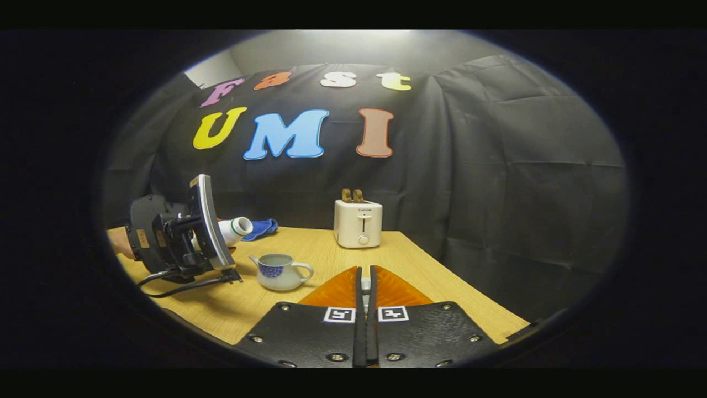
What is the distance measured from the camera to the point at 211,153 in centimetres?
61.6

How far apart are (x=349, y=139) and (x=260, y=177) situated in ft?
1.37

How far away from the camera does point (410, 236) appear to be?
703mm

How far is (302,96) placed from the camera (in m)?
0.69

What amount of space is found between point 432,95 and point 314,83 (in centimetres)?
63.4

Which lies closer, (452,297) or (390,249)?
(452,297)

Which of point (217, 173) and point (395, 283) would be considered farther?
point (217, 173)

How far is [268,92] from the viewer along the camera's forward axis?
67.3 cm

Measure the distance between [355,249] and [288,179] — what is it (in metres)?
0.42

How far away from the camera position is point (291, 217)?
2.303 ft

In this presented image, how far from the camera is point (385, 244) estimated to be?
0.54 m

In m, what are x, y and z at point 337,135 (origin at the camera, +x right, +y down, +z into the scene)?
(-0.073, -0.328, 0.684)

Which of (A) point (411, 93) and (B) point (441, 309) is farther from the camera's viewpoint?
(A) point (411, 93)

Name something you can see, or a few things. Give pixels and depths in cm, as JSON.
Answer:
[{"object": "desk", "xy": [310, 260], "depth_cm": 39.6}]

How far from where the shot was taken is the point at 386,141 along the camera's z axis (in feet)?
2.34

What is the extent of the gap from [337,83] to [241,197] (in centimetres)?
80.2

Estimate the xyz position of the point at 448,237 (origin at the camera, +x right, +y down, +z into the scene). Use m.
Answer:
(0.343, 0.141, 0.560)

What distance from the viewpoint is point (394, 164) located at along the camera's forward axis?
2.368 ft
